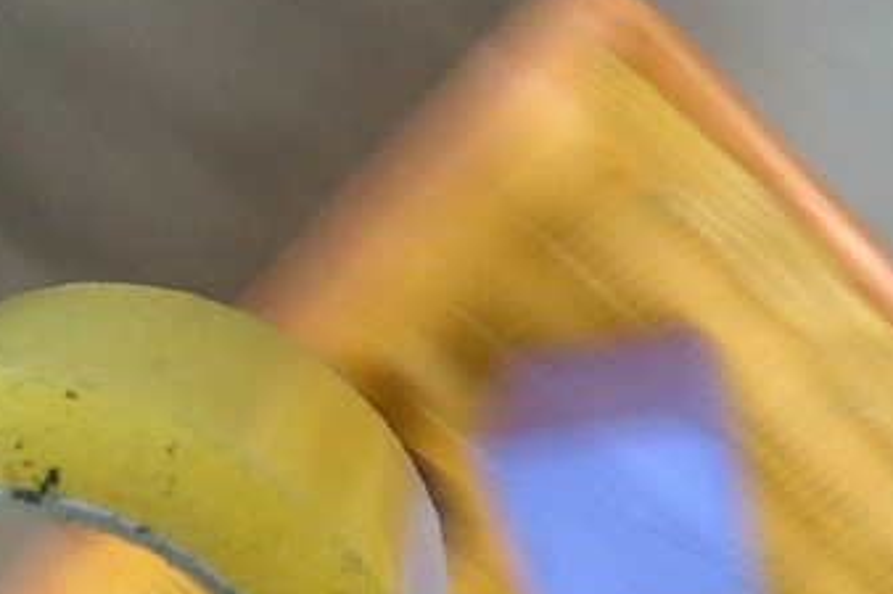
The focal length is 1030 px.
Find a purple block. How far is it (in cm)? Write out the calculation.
Location: (614, 471)
Edge pixels: (502, 511), (740, 465)
Span in the image = √((740 - 502)² + (511 - 465)²) = 242 px
Physical span ≈ 6.5 cm
Depth = focal length · physical span / span in the image = 1030 · 6.5 / 242 = 27.7 cm
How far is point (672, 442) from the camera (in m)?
0.27
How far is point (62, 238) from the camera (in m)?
0.36
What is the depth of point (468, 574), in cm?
36.0
